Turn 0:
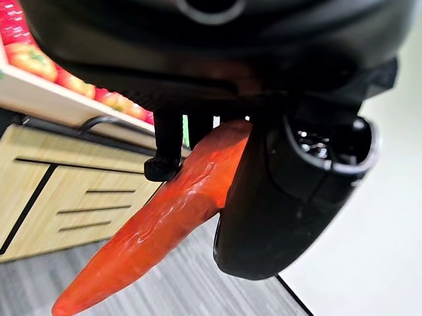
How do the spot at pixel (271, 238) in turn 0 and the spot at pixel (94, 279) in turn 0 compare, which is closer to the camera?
The spot at pixel (271, 238) in turn 0

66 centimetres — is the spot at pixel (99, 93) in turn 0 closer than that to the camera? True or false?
True

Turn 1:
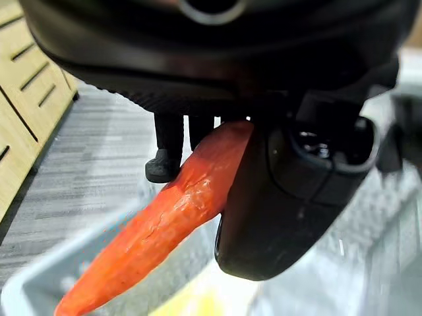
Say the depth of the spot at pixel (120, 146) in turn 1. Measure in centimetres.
96 centimetres

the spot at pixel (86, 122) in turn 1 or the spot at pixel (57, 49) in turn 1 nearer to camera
The spot at pixel (57, 49) in turn 1

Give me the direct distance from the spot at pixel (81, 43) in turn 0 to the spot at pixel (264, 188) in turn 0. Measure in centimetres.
6 centimetres

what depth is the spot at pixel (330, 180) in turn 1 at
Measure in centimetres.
6 centimetres

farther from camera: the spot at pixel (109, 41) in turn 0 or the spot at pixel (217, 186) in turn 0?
The spot at pixel (217, 186) in turn 0

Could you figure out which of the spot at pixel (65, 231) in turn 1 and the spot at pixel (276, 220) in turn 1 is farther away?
The spot at pixel (65, 231) in turn 1

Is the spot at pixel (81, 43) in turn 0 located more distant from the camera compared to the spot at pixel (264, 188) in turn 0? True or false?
False

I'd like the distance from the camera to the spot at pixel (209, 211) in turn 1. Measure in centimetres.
10 centimetres

